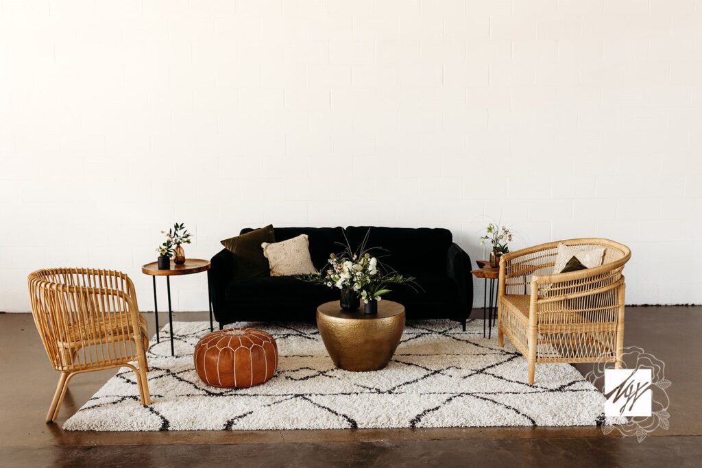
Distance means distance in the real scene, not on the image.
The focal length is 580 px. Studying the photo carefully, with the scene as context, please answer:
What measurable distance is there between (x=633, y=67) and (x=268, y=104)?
11.5 ft

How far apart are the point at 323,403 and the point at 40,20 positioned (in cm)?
454

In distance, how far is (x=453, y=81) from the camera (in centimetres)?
553

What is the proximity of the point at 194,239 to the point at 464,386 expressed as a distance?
3187 mm

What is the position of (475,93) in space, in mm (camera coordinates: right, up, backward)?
(1193, 1348, -5539)

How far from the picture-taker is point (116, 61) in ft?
17.9

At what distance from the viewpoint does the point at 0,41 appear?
5.42 m

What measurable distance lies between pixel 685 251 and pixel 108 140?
575 cm

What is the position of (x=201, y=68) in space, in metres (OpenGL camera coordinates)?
(-1.43, 1.58, -5.50)

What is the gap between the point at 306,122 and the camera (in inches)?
220

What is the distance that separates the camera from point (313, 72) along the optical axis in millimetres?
5516

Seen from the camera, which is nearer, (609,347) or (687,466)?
(687,466)

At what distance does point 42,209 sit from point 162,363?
2554mm

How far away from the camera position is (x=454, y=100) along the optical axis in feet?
18.2

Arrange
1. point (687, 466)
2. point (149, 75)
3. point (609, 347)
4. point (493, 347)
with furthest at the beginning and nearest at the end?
point (149, 75) > point (493, 347) > point (609, 347) > point (687, 466)

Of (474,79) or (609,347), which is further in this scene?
(474,79)

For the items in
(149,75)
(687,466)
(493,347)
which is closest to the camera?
(687,466)

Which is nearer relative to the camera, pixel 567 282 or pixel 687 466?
pixel 687 466

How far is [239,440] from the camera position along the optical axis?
2965 mm

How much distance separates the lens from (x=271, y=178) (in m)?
5.64

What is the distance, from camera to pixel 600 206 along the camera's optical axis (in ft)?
18.6

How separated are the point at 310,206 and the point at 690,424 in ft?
12.0

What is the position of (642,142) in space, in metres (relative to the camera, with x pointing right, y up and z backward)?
(2.82, 0.88, -5.60)
